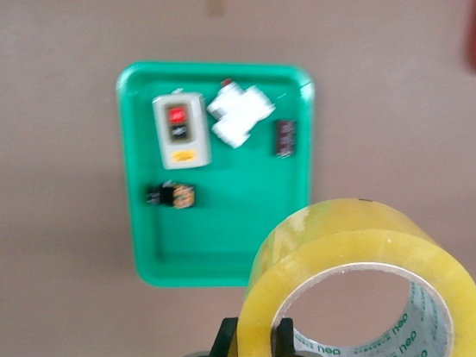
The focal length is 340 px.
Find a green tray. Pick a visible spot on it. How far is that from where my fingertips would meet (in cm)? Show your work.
Where the fingertips would meet: pixel (257, 337), depth: about 16.4 cm
Green tray: pixel (203, 245), depth: about 54.0 cm
Forward = object depth - fingertip depth = 54.0 - 16.4 = 37.6 cm
Right of the fingertips: about -11.0 cm
Down from the fingertips: about -0.6 cm
Total distance = sqrt(forward^2 + right^2 + down^2) = sqrt(37.6^2 + (-11.0)^2 + (-0.6)^2) = 39.2 cm
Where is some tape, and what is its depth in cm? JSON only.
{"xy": [429, 353], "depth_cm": 16.1}
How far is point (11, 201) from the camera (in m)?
0.503
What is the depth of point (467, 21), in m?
0.474
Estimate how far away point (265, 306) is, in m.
0.139
